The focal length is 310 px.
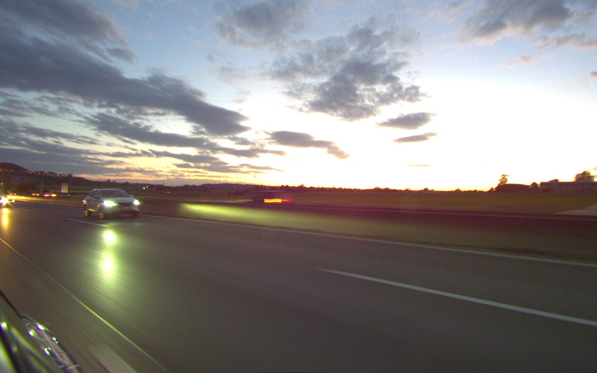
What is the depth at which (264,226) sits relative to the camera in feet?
41.6

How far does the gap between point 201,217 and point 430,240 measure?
37.2 ft

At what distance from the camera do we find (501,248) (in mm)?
7308

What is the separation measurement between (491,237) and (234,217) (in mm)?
10080

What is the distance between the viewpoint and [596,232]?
21.1 ft

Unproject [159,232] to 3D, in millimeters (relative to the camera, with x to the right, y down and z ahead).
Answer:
(-4731, 1632, 10952)

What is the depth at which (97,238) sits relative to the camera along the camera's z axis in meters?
9.87

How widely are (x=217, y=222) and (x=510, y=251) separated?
11486 mm

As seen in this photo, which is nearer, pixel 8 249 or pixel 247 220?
pixel 8 249

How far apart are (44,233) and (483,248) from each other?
569 inches

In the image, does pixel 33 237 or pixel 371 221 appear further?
pixel 33 237

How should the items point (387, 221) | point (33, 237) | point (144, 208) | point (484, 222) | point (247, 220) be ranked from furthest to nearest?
1. point (144, 208)
2. point (247, 220)
3. point (33, 237)
4. point (387, 221)
5. point (484, 222)

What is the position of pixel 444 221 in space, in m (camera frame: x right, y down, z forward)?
(4.06, 0.93, 8.37)

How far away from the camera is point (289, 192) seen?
30.1 meters

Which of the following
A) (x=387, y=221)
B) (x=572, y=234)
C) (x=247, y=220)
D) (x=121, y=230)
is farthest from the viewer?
(x=247, y=220)

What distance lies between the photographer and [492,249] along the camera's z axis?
7.43 meters

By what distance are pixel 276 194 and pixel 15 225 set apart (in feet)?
66.8

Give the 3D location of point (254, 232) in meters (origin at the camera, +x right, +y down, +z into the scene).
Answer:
(-1.39, 1.62, 11.01)

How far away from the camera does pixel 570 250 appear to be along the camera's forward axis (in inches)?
259

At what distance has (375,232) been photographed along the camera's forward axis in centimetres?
948

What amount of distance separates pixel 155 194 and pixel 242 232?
58236 millimetres

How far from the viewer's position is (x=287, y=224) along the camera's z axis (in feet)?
39.2

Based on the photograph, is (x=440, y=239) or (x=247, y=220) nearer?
(x=440, y=239)
